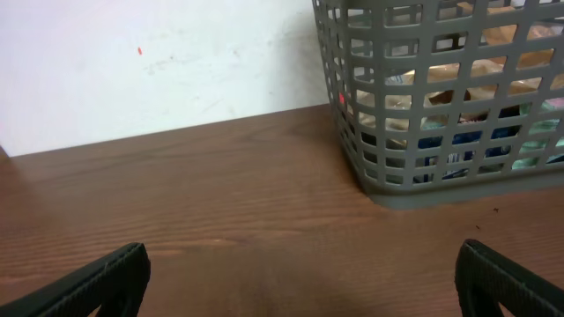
Q: Please compare the surface at (x=486, y=204) and the white wall seen at (x=159, y=71) and say which is nearer to the camera.
A: It looks like the surface at (x=486, y=204) is nearer.
Q: Out of the surface at (x=297, y=247) and the surface at (x=321, y=205), which is closer in?
A: Looks like the surface at (x=297, y=247).
Q: At what distance from the camera does the surface at (x=184, y=282) appear, in meters?
A: Approximately 0.291 m.
Q: Is the surface at (x=143, y=263) nearer the camera than the surface at (x=32, y=248), or is it the reverse?
A: The surface at (x=143, y=263) sits closer.
Q: What distance separates the surface at (x=254, y=93) from the camera, in meters?
A: Its depth is about 0.597 m.
